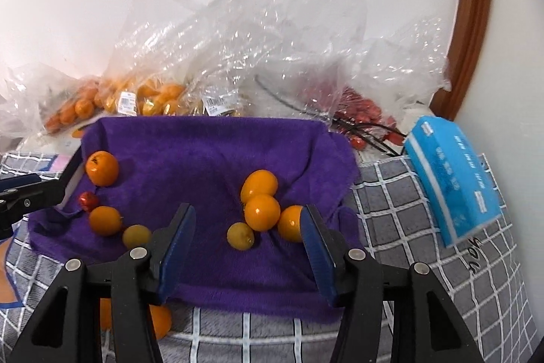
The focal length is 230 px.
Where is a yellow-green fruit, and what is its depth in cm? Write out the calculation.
Location: (240, 235)
Edge pixels: (226, 236), (254, 236)
Size in the image = 254 - 226 = 28 px
Actual size ≈ 2.4 cm
Distance from the camera = focal length * actual size / size in the image = 230 * 2.4 / 28 = 19.7 cm
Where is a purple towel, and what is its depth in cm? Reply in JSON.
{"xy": [206, 154], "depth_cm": 28.2}
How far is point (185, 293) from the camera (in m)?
0.143
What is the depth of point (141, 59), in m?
0.321
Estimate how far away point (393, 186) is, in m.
0.233
